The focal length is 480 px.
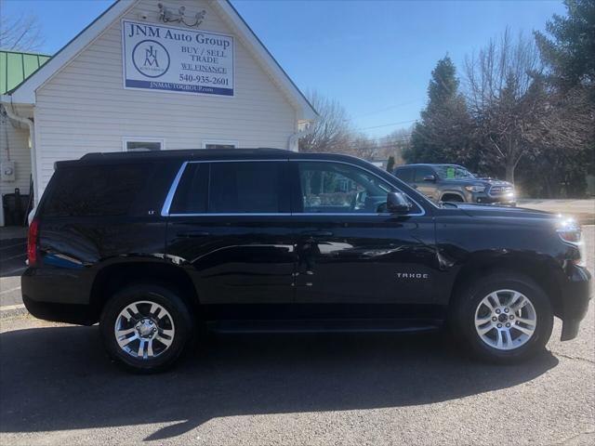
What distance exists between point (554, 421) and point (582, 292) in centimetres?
138

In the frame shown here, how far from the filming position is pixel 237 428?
3352 mm

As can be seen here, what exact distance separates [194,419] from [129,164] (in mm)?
2333

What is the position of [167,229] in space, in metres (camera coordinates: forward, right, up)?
(4.21, -1.14, -0.06)

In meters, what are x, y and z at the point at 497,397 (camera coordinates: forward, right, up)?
(3.72, 1.55, -1.35)

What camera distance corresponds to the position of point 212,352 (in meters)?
4.82

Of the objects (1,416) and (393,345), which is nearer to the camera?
(1,416)

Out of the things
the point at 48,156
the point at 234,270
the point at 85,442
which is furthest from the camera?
the point at 48,156

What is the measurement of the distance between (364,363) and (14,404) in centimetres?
294

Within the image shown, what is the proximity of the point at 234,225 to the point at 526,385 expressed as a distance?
276 centimetres

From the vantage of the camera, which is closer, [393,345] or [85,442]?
[85,442]

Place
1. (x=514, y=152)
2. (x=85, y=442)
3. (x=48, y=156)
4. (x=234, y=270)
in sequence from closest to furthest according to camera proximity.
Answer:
1. (x=85, y=442)
2. (x=234, y=270)
3. (x=48, y=156)
4. (x=514, y=152)

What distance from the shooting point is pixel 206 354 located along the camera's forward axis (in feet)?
15.7

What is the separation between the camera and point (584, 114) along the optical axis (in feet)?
74.1

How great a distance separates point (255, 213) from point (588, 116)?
78.8ft

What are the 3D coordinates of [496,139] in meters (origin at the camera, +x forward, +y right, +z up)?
(23.78, 9.87, 4.12)

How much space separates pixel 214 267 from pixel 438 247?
196 cm

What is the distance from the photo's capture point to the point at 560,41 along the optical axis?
24.5m

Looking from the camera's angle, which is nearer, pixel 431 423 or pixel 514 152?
pixel 431 423

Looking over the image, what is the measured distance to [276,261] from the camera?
417cm

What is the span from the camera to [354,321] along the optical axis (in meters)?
4.28

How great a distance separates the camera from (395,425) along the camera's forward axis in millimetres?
3348

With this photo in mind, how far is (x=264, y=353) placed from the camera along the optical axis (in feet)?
15.6
